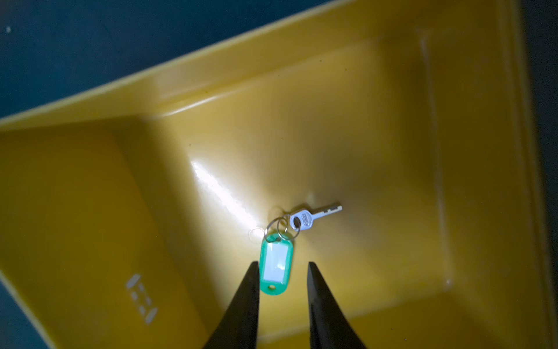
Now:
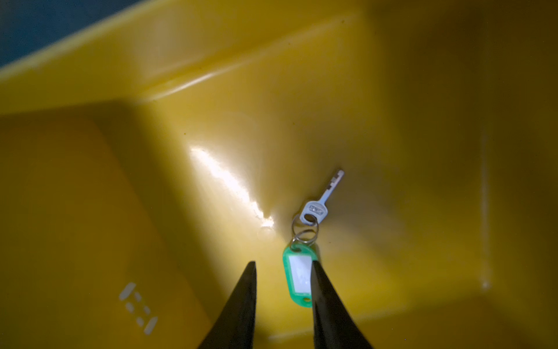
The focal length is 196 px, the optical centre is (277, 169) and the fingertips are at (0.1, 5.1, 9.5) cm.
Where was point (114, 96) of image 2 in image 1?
[131, 113]
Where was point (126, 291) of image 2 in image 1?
[132, 281]
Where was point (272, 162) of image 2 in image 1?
[263, 170]
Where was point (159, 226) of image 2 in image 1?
[161, 226]
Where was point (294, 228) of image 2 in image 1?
[279, 226]
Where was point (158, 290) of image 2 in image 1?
[158, 282]
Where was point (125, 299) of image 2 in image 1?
[130, 288]
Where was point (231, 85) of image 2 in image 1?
[232, 106]
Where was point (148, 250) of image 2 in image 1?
[151, 246]
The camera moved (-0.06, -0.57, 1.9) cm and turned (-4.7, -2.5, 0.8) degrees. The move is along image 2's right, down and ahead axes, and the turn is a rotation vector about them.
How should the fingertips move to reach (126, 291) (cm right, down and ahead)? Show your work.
In image 1: (132, 281)
Lens distortion: small
Corrected for the turn = (132, 281) rotated by (4.7, 2.5, -0.8) degrees = (152, 259)
Shift in y = 259 - 291 = -32 px
Pixels from centre = 259 - 169 = 90 px
Depth = (focal length * move down - pixels from centre * move ahead) / shift = (196 * (-0.57) - 90 * 1.9) / (-32) = (-111.72 - 171) / (-32) = -282.72 / (-32) = 8.8 cm
Right of the camera ~ -6.9 cm
Down from the camera ~ 5.2 cm
Offset = (right, down, depth) - fingertips = (-6.9, 5.2, 8.8) - (0.1, 5.1, 9.5) = (-7.0, 0.1, -0.7) cm
Between the fingers? no
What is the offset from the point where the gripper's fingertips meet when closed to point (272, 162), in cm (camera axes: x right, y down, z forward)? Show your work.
In image 1: (263, 170)
Lens distortion: small
Corrected for the turn = (263, 170) rotated by (4.7, 2.5, -0.8) degrees = (271, 154)
Shift in y = 154 - 162 = -8 px, too small to triangulate
Depth ~ 10.7 cm
Right of the camera = (x - centre x) * depth / focal length = (272 - 277) * 10.7 / 196 = -0.3 cm
Down from the camera = (y - centre y) * depth / focal length = (162 - 169) * 10.7 / 196 = -0.4 cm
Offset = (right, down, depth) - fingertips = (-0.3, -0.4, 10.7) - (0.1, 5.1, 9.5) = (-0.4, -5.5, 1.2) cm
Between the fingers? no
